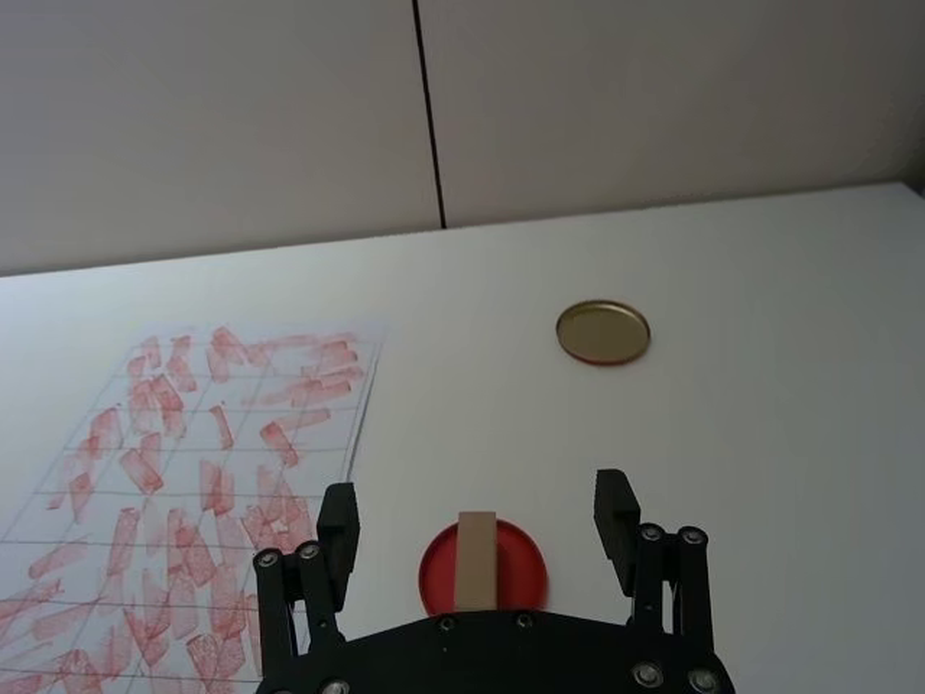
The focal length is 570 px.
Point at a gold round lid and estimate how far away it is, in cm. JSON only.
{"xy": [604, 333], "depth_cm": 40.6}
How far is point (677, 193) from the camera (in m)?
0.523
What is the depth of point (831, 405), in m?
0.346
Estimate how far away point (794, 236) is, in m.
0.474
